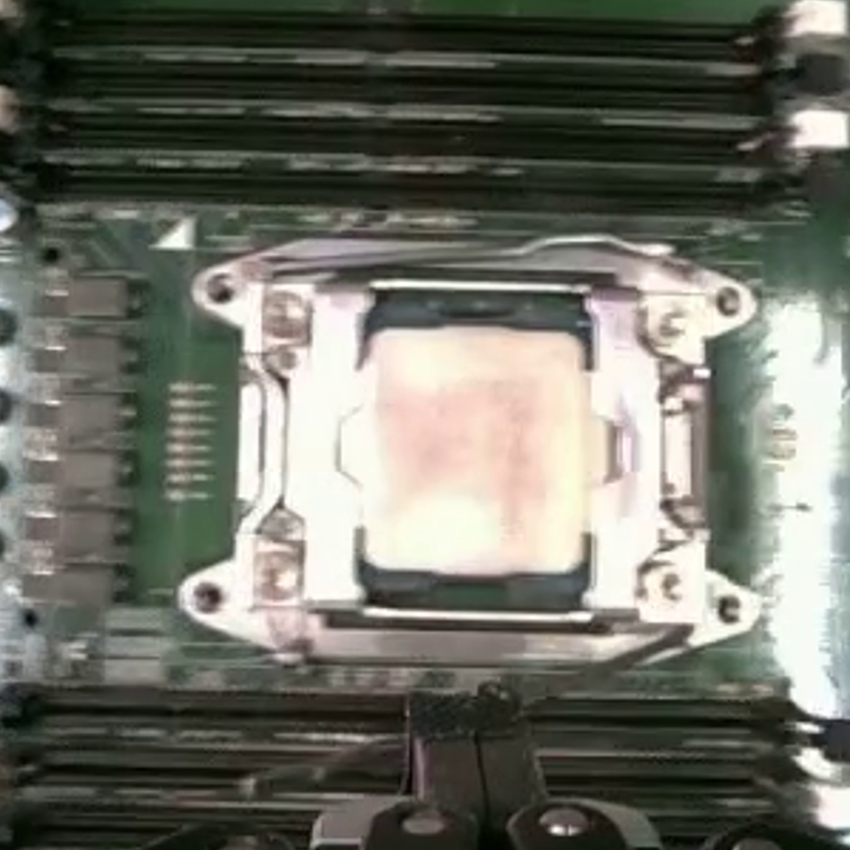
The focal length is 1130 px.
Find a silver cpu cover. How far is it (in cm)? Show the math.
Position in the image: (481, 453)
Opposite edges: (238, 453), (699, 449)
Size in the image = sqrt((699 - 238)^2 + (453 - 449)^2) = 461 px
True size: about 8.3 cm
Depth = focal length * true size / size in the image = 1130 * 8.3 / 461 = 20.3 cm
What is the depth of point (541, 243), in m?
0.208
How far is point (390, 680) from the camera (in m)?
0.200
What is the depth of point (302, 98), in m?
0.212
